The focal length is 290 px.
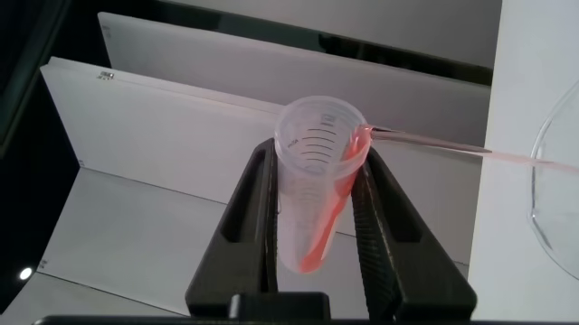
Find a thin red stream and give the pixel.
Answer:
[452,146]

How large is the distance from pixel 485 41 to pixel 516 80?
1265 mm

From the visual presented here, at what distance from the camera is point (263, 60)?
99.9cm

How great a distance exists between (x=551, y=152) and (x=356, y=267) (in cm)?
83.5

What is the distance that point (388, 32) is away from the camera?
132.3 centimetres

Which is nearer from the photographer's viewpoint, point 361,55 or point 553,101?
point 553,101

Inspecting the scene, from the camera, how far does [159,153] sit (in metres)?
0.989

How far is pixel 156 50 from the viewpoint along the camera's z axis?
3.438 feet

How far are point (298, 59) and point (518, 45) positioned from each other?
28.69 inches

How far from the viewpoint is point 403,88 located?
959mm

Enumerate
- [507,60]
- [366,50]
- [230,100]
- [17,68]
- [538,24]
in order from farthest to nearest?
[17,68] > [366,50] > [230,100] > [507,60] > [538,24]

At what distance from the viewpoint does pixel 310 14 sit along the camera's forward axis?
52.63 inches

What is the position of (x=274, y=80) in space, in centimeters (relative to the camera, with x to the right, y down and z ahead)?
(-3.4, -28.4, 102.6)

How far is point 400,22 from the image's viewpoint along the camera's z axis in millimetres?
1306

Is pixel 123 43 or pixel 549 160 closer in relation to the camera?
pixel 549 160

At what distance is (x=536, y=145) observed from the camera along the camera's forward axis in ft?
0.829

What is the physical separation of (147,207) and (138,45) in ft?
1.934

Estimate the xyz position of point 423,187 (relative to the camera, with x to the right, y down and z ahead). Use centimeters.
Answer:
(40.0, 7.4, 83.6)
